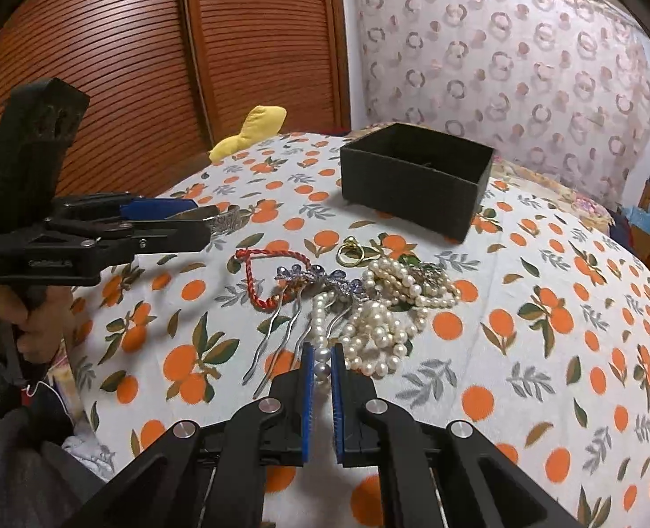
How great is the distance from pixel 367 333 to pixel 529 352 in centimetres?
11.1

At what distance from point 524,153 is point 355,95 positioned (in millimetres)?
1424

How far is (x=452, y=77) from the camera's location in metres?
1.475

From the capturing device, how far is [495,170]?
99.1 cm

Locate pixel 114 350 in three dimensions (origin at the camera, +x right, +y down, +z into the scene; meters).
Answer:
(-0.161, 0.063, 0.156)

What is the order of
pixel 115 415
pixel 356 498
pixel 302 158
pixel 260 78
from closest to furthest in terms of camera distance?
pixel 356 498, pixel 115 415, pixel 302 158, pixel 260 78

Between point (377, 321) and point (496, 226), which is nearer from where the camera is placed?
point (377, 321)

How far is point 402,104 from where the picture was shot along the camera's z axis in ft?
6.122

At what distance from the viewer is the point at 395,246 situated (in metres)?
0.217

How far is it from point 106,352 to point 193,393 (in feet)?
0.313

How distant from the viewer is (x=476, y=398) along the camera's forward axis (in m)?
0.121

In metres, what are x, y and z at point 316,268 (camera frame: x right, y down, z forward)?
(-0.006, 0.003, 0.201)

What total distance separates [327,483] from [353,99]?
2.452 meters

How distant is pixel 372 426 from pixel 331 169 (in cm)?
31.6

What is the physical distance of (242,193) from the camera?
310 mm

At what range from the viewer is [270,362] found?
5.89 inches

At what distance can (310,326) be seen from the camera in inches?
6.43

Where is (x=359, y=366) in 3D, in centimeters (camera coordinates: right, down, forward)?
(1.9, 5.5, 14.0)

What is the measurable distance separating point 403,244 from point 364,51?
90.79 inches

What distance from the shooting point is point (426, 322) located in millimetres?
161

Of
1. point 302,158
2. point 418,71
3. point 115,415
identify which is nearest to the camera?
point 115,415

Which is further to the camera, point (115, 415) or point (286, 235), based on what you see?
point (286, 235)
